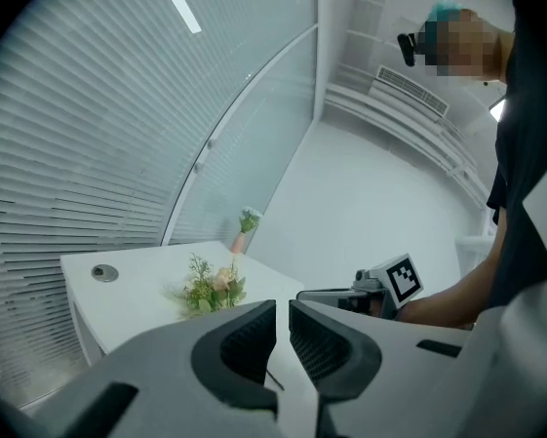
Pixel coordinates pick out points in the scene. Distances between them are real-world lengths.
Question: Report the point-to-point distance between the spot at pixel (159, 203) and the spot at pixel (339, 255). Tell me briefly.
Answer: ~1602 mm

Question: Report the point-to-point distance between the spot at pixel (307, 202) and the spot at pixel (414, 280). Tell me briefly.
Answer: ~1471 mm

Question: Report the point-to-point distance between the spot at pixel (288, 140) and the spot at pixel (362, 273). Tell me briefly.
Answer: ~1343 mm

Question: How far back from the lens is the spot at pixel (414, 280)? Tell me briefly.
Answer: Somewhere near 155 mm.

